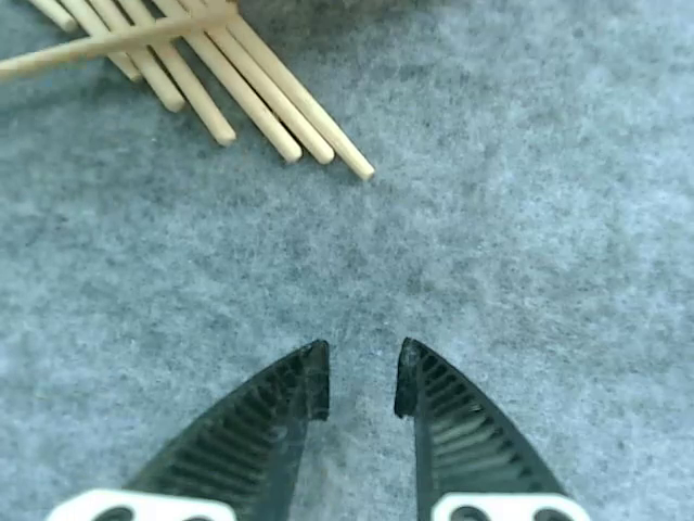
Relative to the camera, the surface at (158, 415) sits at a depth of 132mm.
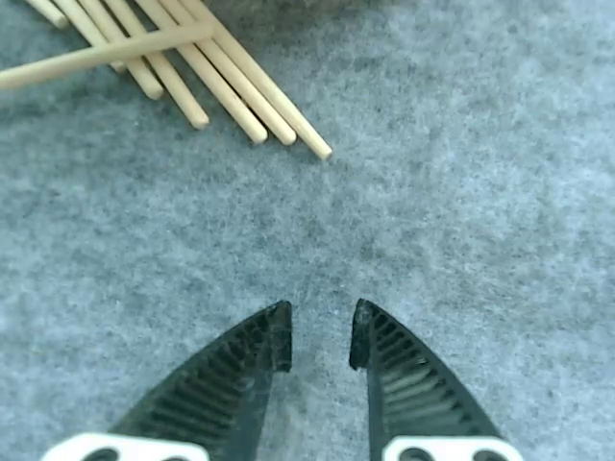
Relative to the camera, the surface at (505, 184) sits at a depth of 145mm.
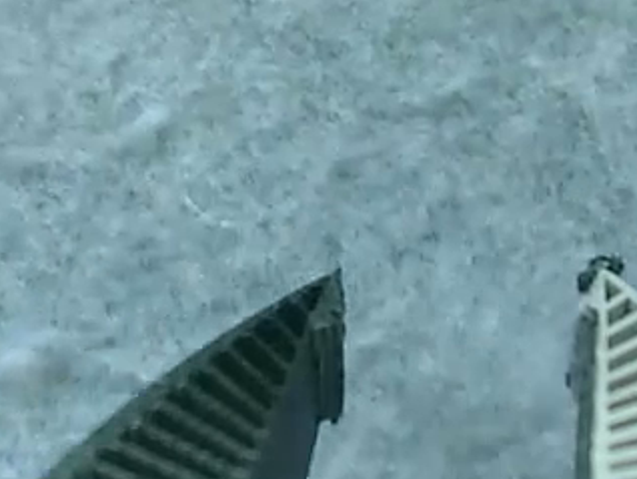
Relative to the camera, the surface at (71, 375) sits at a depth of 159mm.
